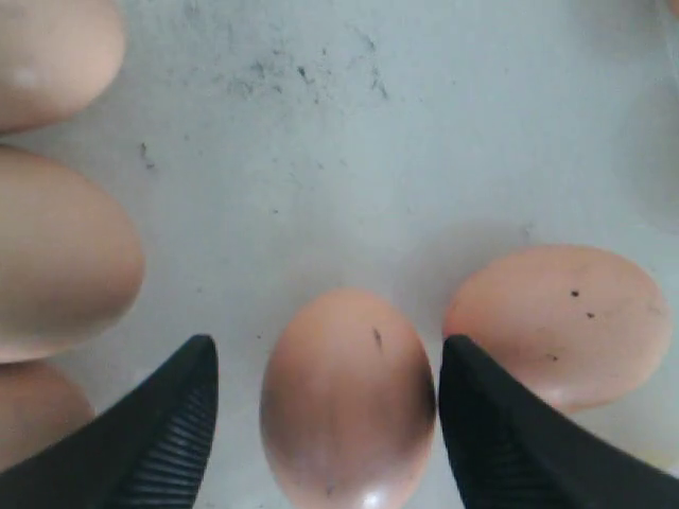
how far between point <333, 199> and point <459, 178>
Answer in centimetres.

~3.8 centimeters

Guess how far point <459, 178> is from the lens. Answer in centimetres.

About 15.0 centimeters from the camera.

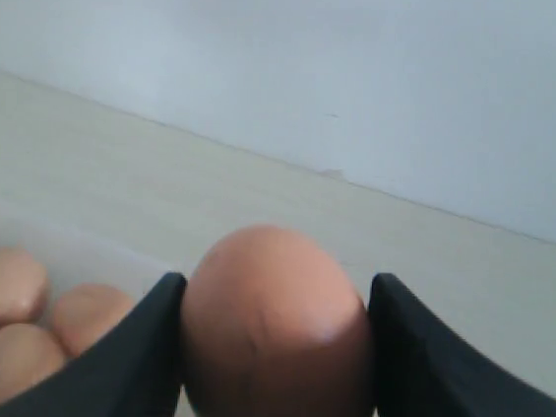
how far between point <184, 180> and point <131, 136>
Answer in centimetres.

~9.8 centimeters

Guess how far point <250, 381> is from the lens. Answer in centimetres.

About 9.5 centimeters from the camera.

